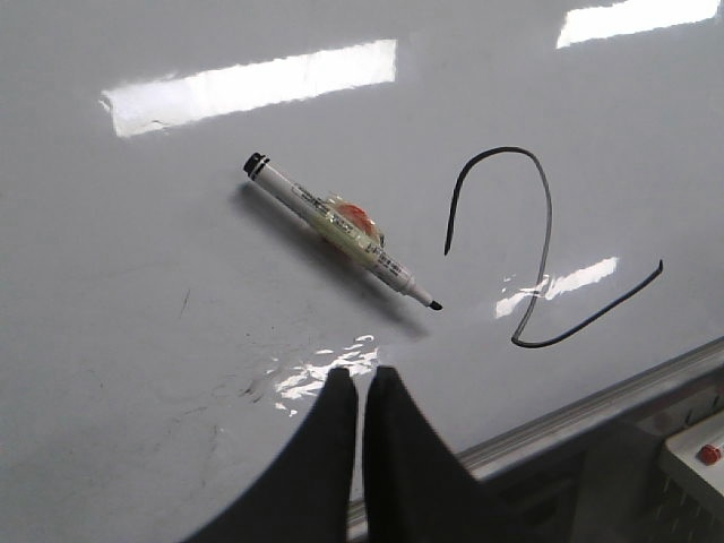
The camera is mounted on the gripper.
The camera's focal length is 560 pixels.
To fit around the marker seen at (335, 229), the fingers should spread 16 millimeters.
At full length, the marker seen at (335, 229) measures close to 137 millimeters.
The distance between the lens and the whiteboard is 288 millimeters.
